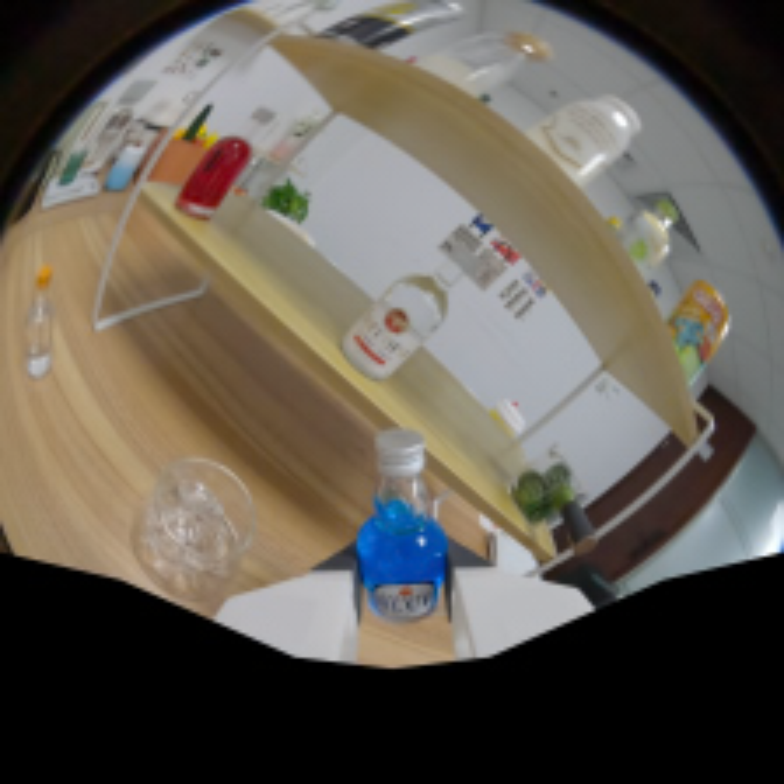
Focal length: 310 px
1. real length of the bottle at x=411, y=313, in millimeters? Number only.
84
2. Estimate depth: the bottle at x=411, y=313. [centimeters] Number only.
16.6
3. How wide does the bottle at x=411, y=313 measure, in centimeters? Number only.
3.5
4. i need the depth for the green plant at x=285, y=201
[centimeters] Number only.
109.8
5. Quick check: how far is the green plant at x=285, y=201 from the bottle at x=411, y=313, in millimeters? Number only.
1328
